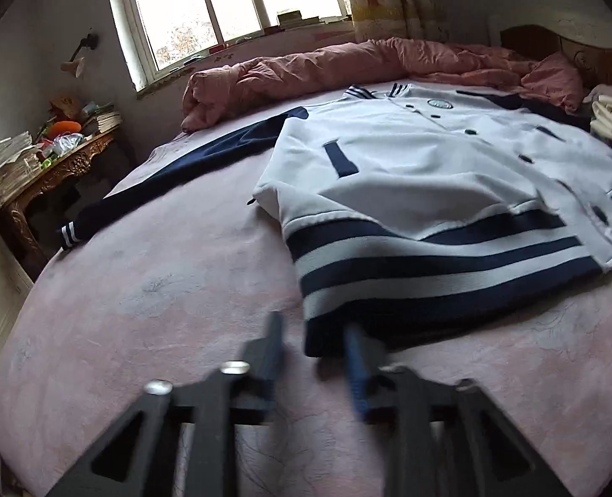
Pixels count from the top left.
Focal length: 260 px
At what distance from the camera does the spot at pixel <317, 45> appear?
Approximately 1016 mm

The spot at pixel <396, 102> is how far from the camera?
Approximately 495 mm

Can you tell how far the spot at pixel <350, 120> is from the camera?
Approximately 414 mm

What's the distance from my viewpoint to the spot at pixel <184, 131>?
Approximately 913 mm

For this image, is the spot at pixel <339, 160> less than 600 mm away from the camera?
Yes

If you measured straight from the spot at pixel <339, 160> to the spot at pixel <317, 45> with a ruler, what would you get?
Approximately 1207 mm

